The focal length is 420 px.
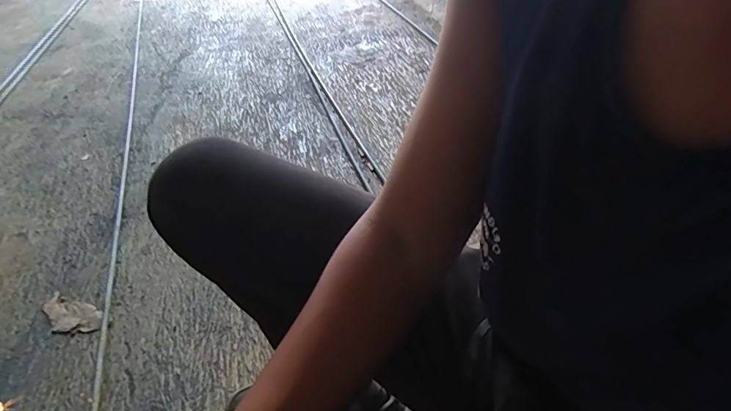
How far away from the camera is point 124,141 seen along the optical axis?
50.62 inches

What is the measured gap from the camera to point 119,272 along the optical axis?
90.3 centimetres

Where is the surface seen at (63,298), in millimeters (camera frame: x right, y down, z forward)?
(-608, 187, 855)

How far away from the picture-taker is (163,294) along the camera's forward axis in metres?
0.864

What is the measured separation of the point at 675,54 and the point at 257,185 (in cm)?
35.3

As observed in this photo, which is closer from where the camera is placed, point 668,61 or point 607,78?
point 668,61

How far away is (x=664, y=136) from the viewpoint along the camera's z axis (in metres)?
0.169

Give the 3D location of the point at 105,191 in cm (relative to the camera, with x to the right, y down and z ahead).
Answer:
(-68.5, -3.8, 111.8)

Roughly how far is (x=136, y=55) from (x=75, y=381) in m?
1.506

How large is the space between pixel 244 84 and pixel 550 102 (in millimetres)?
1511

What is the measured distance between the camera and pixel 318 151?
1.235 meters

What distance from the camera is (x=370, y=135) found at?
1287mm

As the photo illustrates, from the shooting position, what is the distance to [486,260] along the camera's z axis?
0.880ft

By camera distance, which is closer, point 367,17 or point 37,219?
point 37,219

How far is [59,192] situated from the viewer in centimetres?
112.4

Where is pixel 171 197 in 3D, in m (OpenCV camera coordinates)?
(-0.178, -0.008, 0.390)

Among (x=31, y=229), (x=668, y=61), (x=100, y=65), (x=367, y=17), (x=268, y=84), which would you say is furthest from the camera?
(x=367, y=17)

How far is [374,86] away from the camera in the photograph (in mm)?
1546

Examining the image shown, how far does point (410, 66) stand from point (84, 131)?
1.162 m

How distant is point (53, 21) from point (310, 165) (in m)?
1.929

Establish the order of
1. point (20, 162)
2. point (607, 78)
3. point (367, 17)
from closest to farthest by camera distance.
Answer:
point (607, 78) < point (20, 162) < point (367, 17)

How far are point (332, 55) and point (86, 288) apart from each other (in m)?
1.271

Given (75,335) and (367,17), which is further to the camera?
(367,17)
